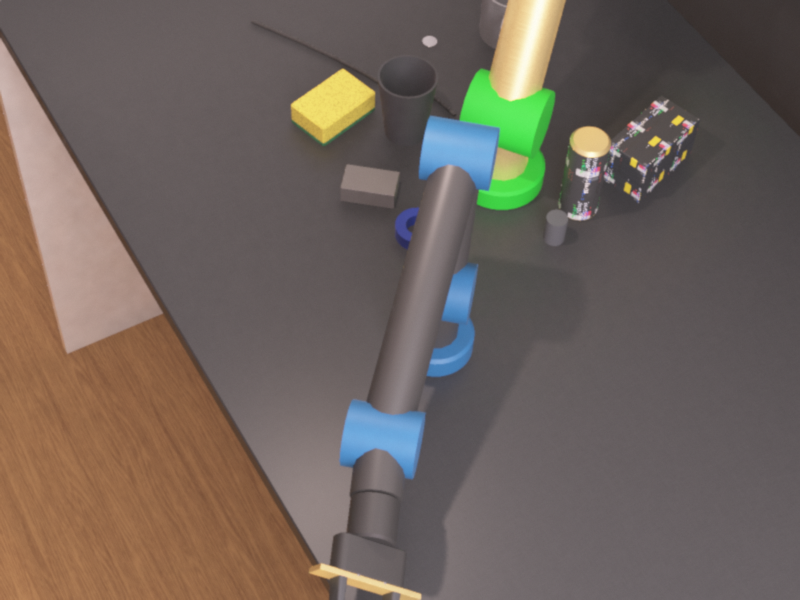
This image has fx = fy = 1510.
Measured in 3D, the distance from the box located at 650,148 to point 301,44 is 0.55 meters.
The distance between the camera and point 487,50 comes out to 2.21 meters.
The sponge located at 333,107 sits 2.08 meters from the camera.
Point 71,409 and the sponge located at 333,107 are 1.07 meters apart.
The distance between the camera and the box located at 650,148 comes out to 2.01 meters.
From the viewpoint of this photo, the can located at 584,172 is 1.94 meters away.
